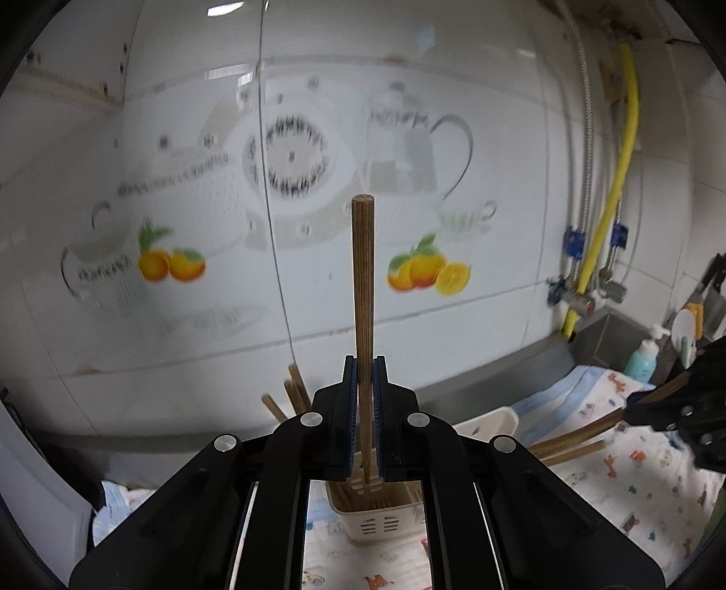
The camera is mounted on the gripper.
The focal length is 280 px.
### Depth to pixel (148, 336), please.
20.6 cm

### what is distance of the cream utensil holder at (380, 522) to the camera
19.1 cm

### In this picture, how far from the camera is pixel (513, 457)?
5.9 cm

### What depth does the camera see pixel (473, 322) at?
32.8 cm

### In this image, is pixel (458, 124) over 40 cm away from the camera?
no

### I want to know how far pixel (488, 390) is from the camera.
35.5 cm

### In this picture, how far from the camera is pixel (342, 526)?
25.5 cm

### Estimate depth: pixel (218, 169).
18.0 cm

